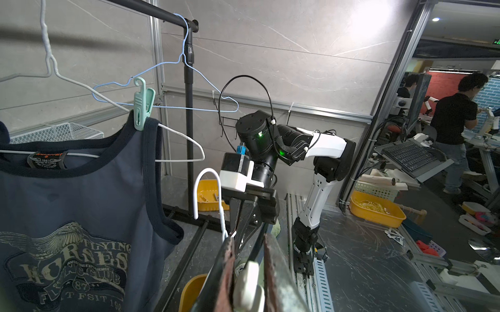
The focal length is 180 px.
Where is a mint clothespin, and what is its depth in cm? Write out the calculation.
Pixel: (143, 96)
Opposite edges: (144, 80), (144, 125)
Size in pixels = 125 - 80 = 45 px
Actual size ~ 6.2 cm
Distance = focal length * actual size / size in pixels = 180 * 6.2 / 45 = 24.8 cm
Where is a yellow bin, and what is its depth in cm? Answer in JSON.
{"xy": [393, 219], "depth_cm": 84.9}
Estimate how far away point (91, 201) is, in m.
0.293
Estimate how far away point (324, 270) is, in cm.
65.4
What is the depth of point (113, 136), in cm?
27.7
